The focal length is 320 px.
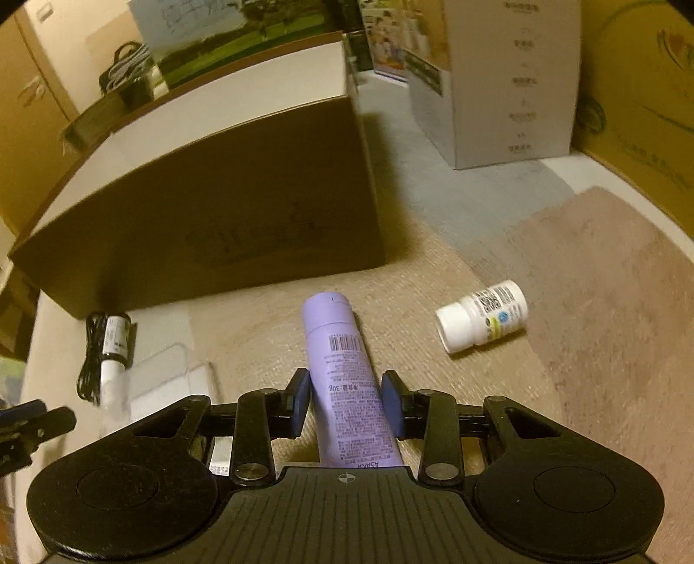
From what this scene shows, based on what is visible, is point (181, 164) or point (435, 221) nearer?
point (181, 164)

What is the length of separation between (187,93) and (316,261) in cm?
30.0

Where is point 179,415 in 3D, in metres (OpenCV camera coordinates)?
(-0.046, 0.032, 0.078)

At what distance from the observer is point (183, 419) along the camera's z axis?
79 mm

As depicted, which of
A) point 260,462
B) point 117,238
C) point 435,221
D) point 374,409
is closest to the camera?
point 260,462

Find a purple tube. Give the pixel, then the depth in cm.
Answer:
(347, 372), 12.8 cm

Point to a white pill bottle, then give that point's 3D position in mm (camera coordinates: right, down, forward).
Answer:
(482, 321), at (68, 10, 151)

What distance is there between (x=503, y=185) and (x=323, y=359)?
0.214 meters

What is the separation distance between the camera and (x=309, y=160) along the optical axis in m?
0.149

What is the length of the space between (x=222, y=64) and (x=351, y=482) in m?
0.548

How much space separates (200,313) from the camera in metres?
0.231

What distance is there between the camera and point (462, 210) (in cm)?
23.0

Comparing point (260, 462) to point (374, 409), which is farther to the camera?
point (374, 409)

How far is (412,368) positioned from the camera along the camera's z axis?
0.171m

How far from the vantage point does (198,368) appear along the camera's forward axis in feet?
0.664

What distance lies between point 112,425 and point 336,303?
0.203m

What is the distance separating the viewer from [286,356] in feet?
0.633

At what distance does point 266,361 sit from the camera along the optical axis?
19.5cm

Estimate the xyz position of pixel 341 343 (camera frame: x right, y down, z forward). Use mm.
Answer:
(-1, 18, 137)

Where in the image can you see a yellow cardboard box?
[641, 100]
